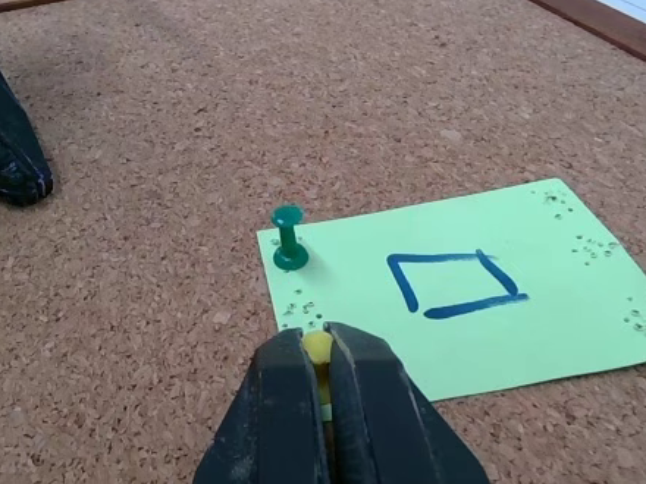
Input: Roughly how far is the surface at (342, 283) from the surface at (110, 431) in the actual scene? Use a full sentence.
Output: In the real scene, the surface at (342, 283) and the surface at (110, 431) are separated by 55 mm, point to point.
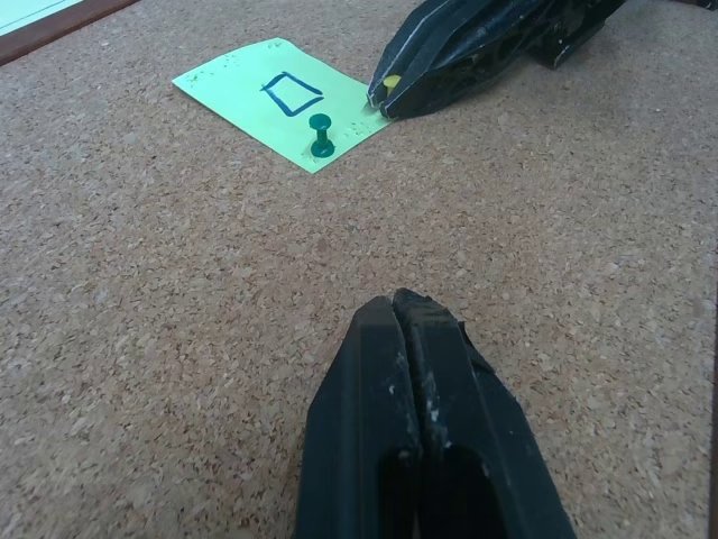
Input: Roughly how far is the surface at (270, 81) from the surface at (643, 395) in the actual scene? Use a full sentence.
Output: In the real scene, the surface at (270, 81) and the surface at (643, 395) are separated by 159 mm, point to point.
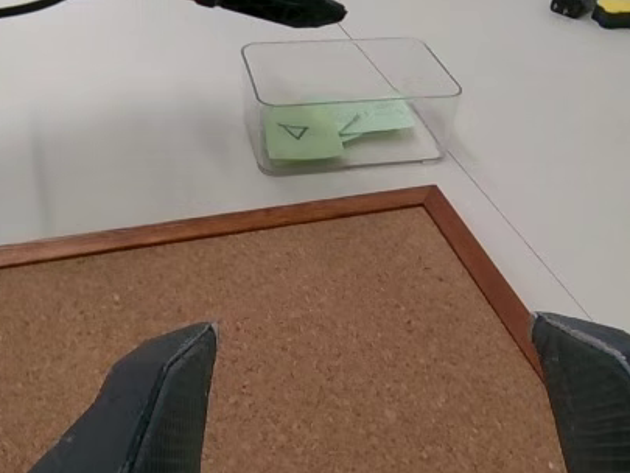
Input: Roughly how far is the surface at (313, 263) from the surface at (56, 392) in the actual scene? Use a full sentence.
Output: In the real scene, the surface at (313, 263) and the surface at (56, 392) are separated by 153 mm, point to point.
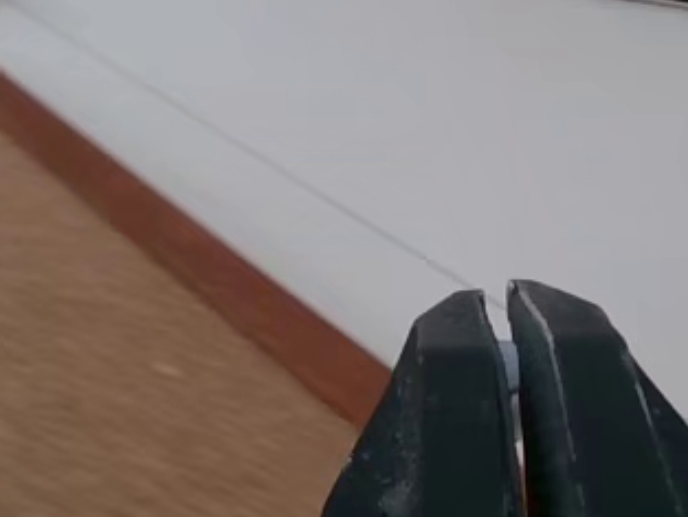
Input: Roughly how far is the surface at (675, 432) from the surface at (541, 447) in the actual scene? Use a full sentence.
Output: In the real scene, the surface at (675, 432) and the surface at (541, 447) are separated by 11 mm, point to point.
